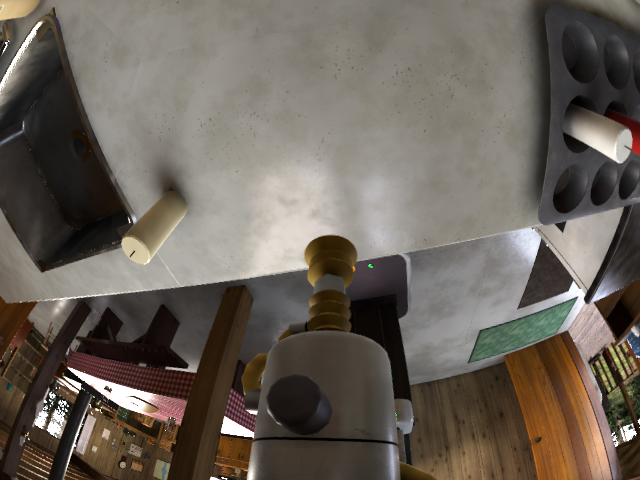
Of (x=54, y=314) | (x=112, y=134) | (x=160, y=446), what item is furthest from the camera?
(x=160, y=446)

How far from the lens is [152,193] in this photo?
28.8 centimetres

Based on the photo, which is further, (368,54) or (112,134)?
(112,134)

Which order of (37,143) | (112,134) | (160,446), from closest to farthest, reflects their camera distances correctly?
(112,134) → (37,143) → (160,446)

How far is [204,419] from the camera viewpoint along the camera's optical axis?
0.95 meters

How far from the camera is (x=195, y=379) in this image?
114.6 cm

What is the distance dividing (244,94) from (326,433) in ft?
0.86

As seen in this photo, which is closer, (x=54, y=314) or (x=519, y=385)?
(x=519, y=385)

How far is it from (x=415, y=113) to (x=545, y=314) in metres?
2.79

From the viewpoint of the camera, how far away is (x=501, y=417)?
6.280ft

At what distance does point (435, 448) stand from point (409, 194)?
9.629ft

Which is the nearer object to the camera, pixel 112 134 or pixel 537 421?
pixel 112 134

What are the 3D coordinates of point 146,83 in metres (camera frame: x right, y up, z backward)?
(-0.185, 0.167, -0.206)

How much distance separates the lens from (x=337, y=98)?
0.22 metres

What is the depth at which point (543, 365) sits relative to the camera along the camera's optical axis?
1.94 m

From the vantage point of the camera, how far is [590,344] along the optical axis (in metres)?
2.50

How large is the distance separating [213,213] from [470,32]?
0.34 metres

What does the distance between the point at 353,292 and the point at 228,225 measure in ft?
3.54

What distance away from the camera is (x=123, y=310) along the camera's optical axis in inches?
80.80

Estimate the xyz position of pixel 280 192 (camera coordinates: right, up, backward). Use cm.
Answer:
(-4.3, 5.2, -28.4)

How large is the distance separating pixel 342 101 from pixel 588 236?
0.95 meters

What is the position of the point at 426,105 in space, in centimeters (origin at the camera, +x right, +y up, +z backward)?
(10.3, 13.0, -21.9)

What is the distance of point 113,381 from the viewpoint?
4.573 feet
